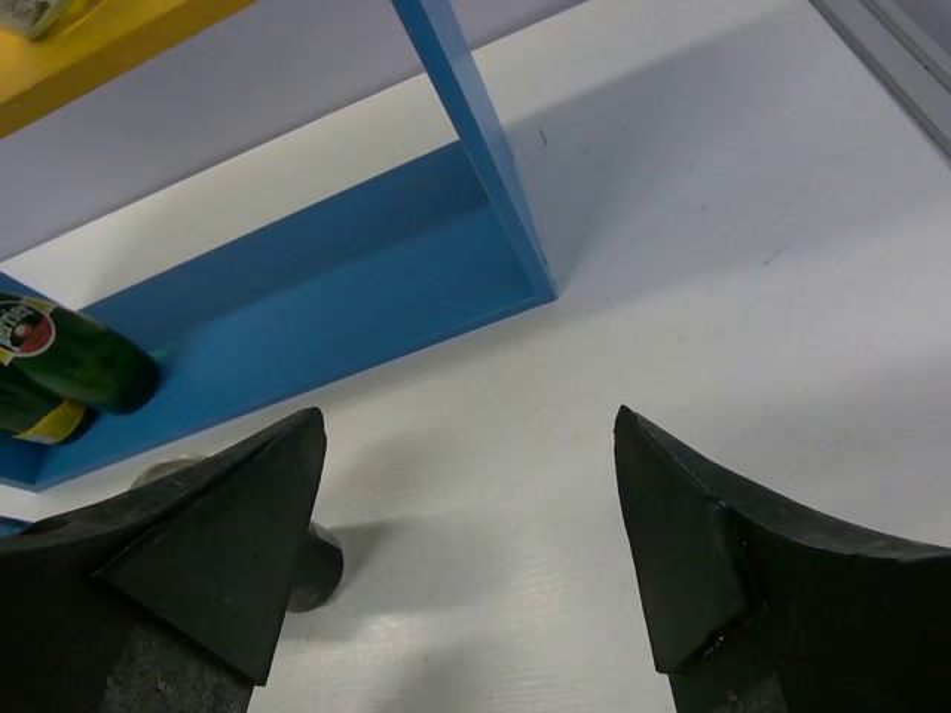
The side of the gripper that the bottle at pixel [61, 348] is on is the left.
Only counting the approach direction, the bottle at pixel [61, 348] is forward of the fingertip plane by 0.21 m.
